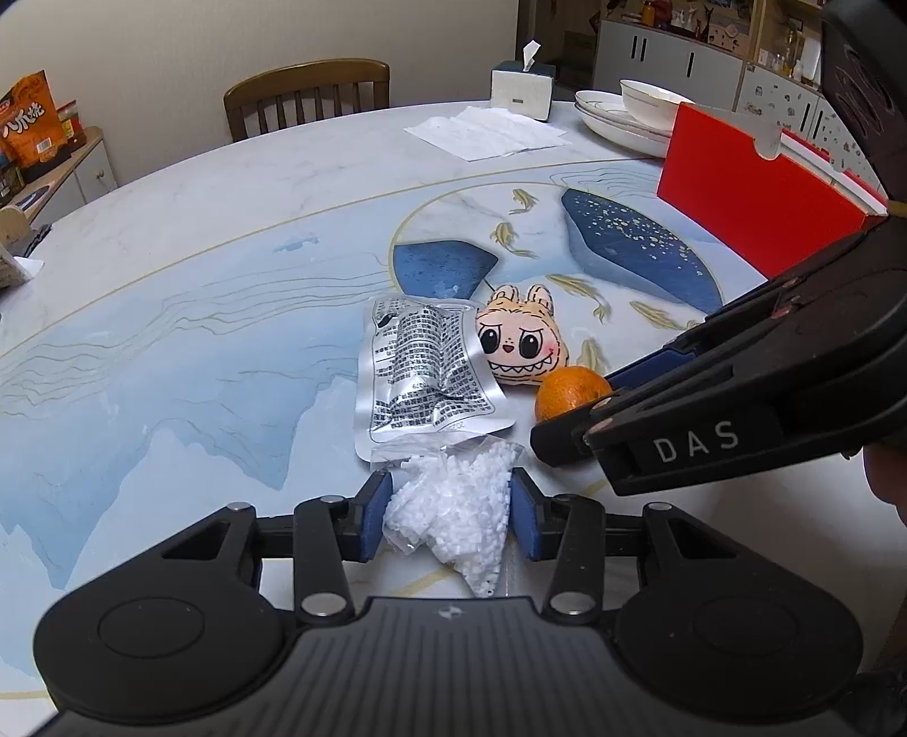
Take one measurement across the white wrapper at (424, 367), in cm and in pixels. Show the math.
Real span ~ 6.0 cm
Edge pixels: (358, 381), (484, 356)
Span in pixels = sqrt((484 - 358)**2 + (381 - 356)**2) = 128 px
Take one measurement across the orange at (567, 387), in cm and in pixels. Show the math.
Real span ~ 2.9 cm
Edge pixels: (535, 401), (598, 375)
Span in pixels = sqrt((598 - 535)**2 + (401 - 375)**2) = 68 px
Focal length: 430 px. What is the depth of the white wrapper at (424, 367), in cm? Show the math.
Distance = focal length * real span / span in pixels = 430 * 6.0 / 128 = 20.2 cm
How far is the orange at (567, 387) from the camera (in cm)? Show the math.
Distance = focal length * real span / span in pixels = 430 * 2.9 / 68 = 18.3 cm
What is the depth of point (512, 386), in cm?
20.8
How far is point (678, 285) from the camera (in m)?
0.275
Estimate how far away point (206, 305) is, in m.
0.250
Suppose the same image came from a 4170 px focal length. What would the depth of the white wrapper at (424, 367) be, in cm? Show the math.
Distance = focal length * real span / span in pixels = 4170 * 6.0 / 128 = 195.5 cm
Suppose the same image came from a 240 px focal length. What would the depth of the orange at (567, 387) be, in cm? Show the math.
Distance = focal length * real span / span in pixels = 240 * 2.9 / 68 = 10.2 cm
